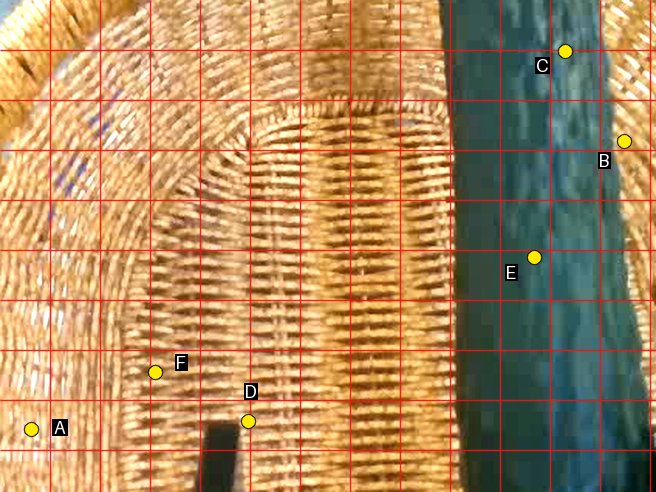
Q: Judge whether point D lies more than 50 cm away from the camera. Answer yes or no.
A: no
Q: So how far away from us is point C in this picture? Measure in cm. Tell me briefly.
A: Maybe 17 cm.
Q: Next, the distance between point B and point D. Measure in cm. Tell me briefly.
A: roughly 16 cm
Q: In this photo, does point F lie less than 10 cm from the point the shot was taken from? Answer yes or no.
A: no
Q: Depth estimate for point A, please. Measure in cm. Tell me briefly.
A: 27 cm from the camera.
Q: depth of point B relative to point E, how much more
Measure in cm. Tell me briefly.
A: 16 cm.
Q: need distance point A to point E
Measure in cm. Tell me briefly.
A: Approximately 17 cm.
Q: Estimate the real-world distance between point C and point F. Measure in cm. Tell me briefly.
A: Straight line: 17 cm.
